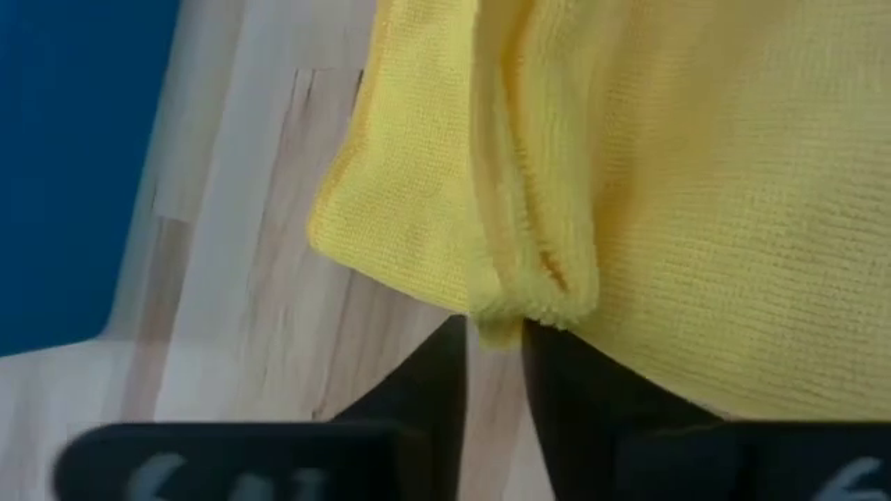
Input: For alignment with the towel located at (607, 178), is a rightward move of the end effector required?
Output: Yes.
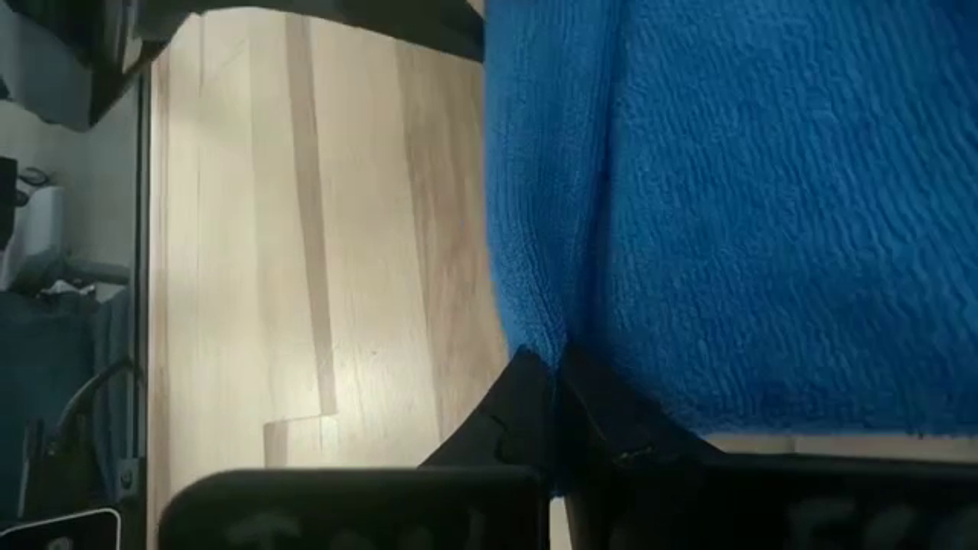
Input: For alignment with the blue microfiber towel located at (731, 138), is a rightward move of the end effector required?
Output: Yes.
